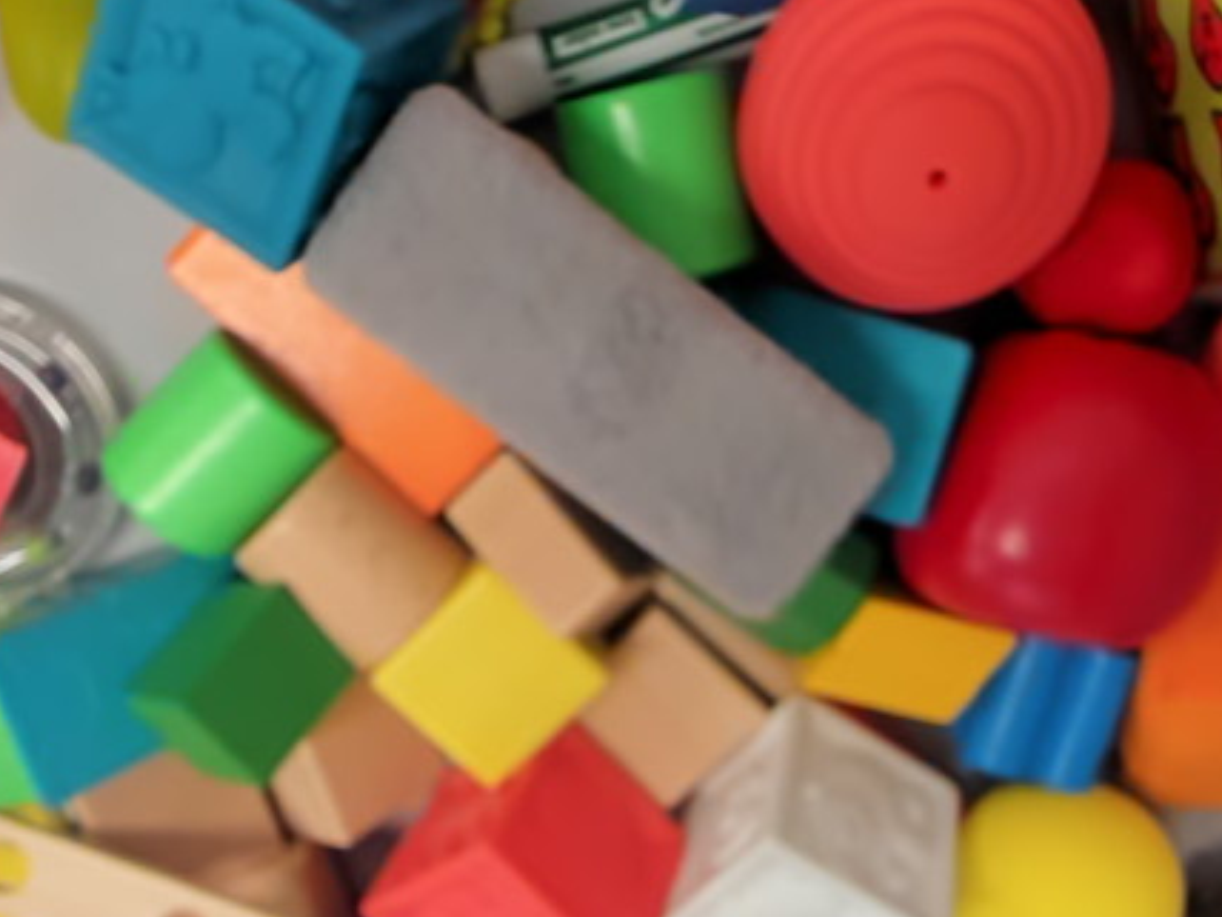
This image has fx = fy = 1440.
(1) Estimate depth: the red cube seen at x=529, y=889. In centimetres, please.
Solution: 35.4
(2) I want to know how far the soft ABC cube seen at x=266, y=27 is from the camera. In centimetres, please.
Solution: 28.0
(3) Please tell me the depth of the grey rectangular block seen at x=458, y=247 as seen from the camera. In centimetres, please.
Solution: 30.2
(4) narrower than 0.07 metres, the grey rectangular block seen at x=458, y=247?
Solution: yes
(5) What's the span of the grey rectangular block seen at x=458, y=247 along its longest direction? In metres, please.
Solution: 0.127
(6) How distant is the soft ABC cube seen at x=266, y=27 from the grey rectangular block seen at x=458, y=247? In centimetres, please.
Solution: 5.5
